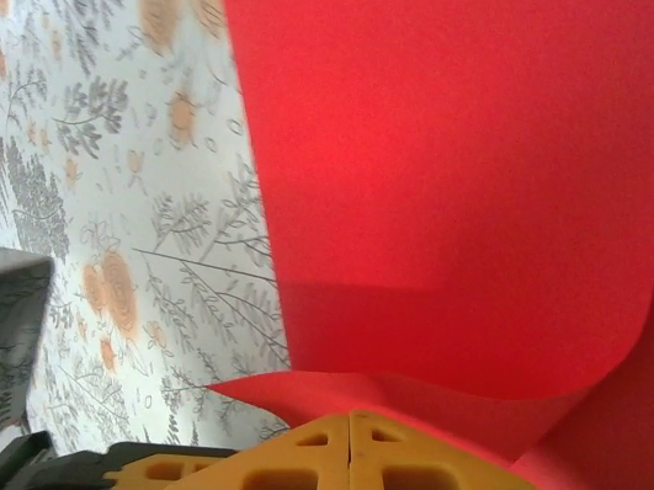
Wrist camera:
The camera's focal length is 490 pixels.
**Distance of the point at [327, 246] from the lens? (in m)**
0.123 meters.

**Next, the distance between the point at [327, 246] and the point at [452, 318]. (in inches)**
1.5 inches.

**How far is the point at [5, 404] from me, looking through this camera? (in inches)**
4.8 inches.

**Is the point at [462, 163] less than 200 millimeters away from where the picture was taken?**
Yes.

